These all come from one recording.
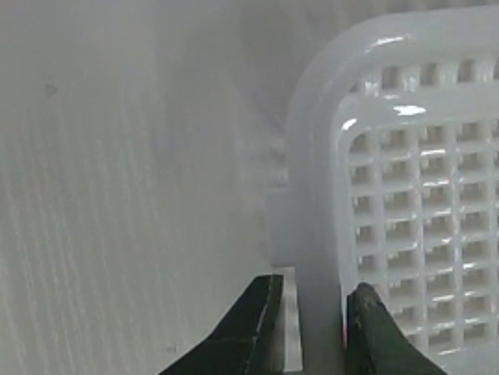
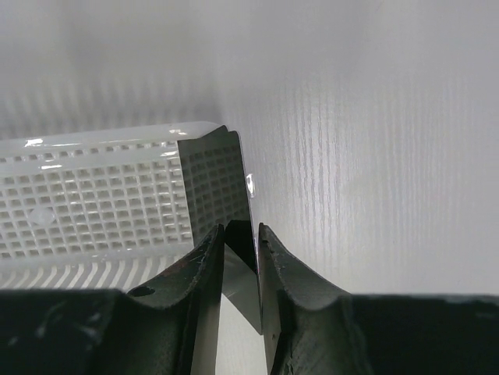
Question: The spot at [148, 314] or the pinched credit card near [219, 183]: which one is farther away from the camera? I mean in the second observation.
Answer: The pinched credit card near [219, 183].

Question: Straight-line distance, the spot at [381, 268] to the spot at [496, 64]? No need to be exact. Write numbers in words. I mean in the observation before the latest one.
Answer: Two inches.

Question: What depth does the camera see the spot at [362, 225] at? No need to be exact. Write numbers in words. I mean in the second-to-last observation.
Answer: Seven inches.

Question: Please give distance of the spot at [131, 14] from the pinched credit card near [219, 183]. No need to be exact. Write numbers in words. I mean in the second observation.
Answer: Four inches.

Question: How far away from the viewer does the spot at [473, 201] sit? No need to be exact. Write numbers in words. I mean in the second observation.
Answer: Nine inches.

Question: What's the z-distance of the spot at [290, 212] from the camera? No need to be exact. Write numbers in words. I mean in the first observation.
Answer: Six inches.

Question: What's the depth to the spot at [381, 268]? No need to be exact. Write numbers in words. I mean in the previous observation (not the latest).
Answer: Seven inches.

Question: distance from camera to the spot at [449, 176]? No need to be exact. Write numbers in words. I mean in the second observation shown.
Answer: Eight inches.

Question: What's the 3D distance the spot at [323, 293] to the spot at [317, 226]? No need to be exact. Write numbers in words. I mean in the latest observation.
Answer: Six inches.

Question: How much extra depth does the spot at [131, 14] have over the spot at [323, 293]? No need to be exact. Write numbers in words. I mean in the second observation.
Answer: Four inches.

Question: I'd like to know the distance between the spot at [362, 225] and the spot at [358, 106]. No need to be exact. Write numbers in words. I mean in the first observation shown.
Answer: One inch.

